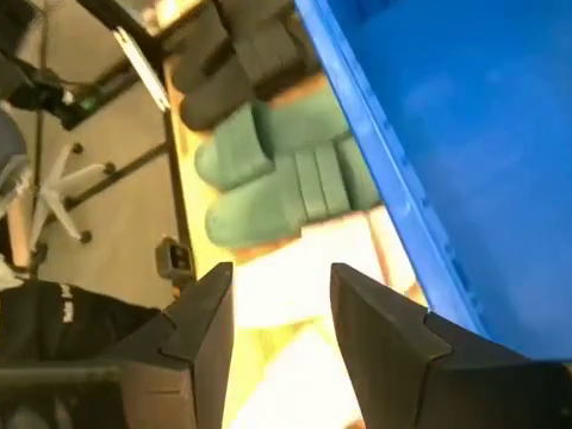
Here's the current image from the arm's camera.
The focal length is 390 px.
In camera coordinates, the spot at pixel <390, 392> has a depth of 7 centimeters.
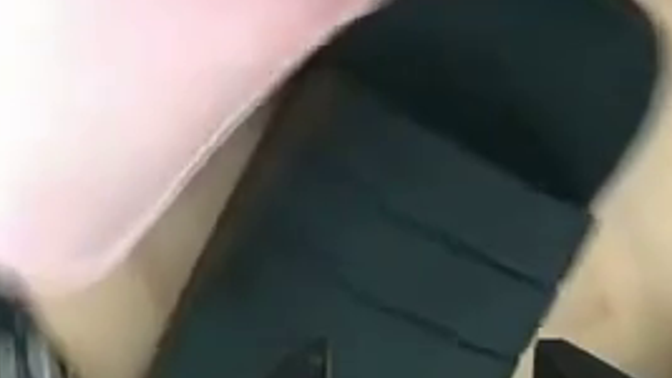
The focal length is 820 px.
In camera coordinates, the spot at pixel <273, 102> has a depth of 25 centimeters.
